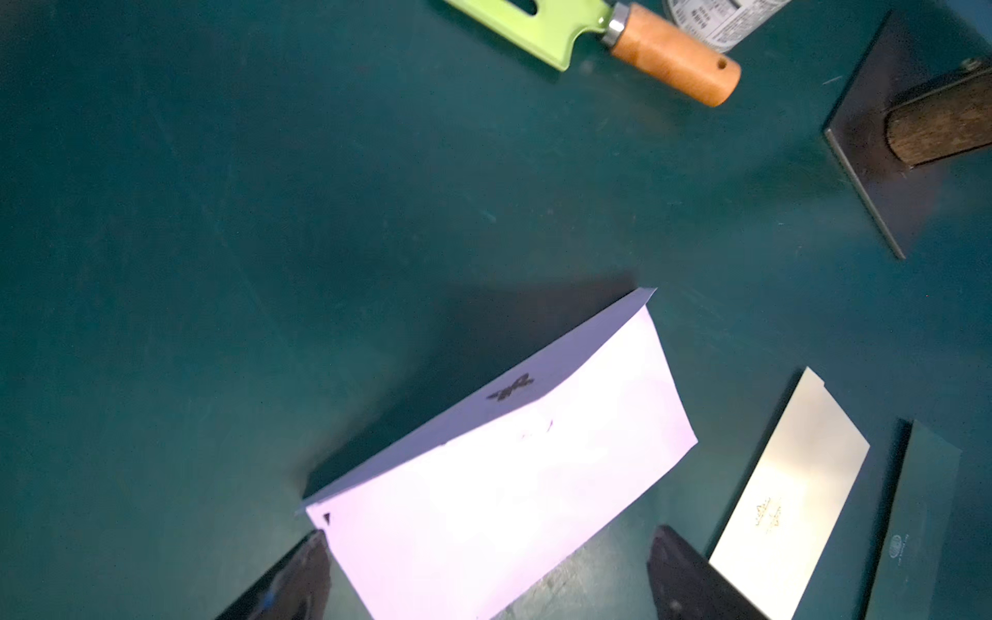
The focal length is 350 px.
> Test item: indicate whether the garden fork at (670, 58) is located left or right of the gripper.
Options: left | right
right
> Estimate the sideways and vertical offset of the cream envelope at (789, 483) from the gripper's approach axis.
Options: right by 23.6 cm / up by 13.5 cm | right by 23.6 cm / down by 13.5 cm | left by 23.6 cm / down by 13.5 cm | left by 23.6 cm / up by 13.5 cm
right by 23.6 cm / down by 13.5 cm
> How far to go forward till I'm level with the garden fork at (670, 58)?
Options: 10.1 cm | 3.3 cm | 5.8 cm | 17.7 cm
17.7 cm
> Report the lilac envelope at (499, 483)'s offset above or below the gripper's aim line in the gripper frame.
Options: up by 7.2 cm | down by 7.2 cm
down by 7.2 cm
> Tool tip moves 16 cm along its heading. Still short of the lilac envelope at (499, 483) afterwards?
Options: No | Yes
No
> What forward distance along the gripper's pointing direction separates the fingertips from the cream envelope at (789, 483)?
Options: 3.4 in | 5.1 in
5.1 in
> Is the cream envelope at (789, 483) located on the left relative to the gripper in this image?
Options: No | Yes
No
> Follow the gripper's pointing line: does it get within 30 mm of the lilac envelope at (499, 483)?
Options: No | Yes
No
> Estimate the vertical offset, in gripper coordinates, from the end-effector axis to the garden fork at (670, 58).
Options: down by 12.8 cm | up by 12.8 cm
up by 12.8 cm
